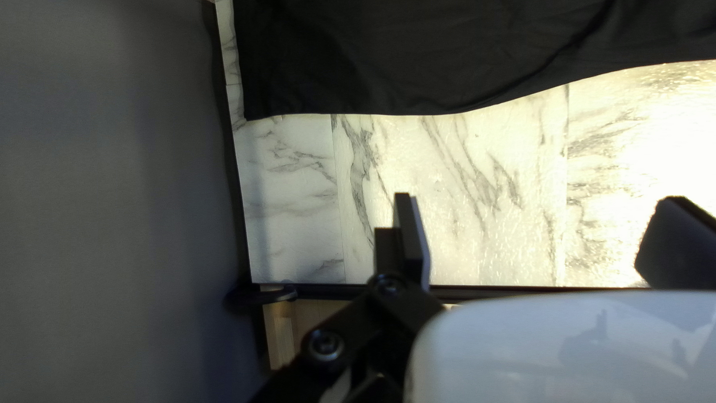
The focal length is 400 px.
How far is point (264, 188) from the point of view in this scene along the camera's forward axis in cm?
61.3

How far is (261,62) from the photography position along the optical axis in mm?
573

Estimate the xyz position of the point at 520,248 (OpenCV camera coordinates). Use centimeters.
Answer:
(21.8, 5.0, 54.6)

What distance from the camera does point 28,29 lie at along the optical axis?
356mm

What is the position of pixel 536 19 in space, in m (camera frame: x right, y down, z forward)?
(0.214, -0.232, 0.485)

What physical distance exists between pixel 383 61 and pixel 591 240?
0.358 m

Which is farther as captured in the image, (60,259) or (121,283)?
(121,283)

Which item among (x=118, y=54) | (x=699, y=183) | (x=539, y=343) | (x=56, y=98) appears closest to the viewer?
(x=539, y=343)

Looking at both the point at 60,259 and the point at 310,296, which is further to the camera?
the point at 310,296

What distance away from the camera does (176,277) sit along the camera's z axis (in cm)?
53.0

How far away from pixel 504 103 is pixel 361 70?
19.1 centimetres

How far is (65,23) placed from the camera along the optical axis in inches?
15.29

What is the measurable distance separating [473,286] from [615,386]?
1.744 ft

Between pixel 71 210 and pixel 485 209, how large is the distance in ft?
1.565

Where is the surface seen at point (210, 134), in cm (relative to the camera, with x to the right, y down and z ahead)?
(-22.0, -11.3, 59.4)

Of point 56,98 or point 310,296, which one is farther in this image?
point 310,296

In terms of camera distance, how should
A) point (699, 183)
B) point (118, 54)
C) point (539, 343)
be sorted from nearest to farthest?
point (539, 343), point (118, 54), point (699, 183)

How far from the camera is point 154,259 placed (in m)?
0.492

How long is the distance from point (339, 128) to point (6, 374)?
0.436 metres

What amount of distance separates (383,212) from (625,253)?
31.8 cm

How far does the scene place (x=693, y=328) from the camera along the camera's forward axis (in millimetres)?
70

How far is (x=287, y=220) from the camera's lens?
61.5 cm

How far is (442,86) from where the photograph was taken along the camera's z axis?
0.525 meters
